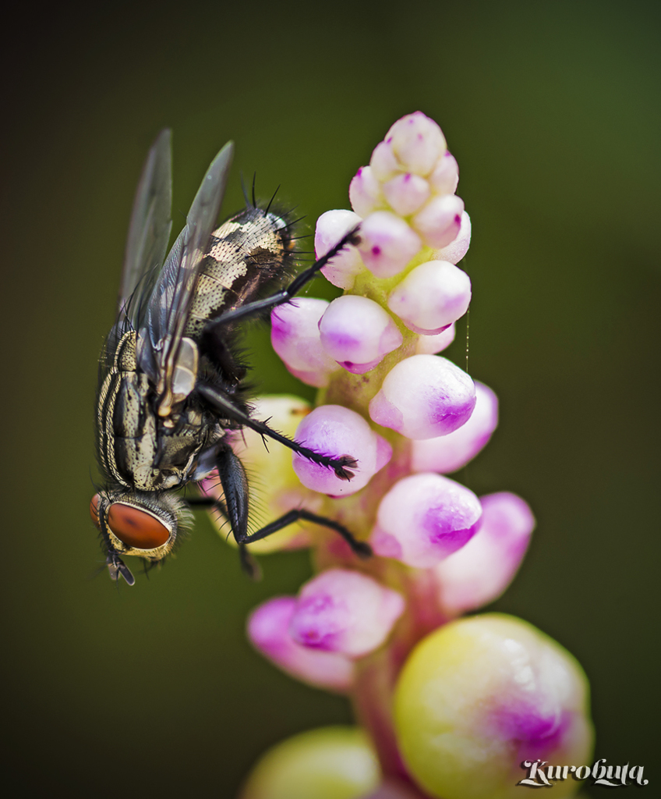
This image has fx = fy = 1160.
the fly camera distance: 3 cm.
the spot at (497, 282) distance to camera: 4 cm.
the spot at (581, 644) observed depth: 3 cm.
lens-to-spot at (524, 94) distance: 4 cm.
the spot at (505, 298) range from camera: 4 cm.
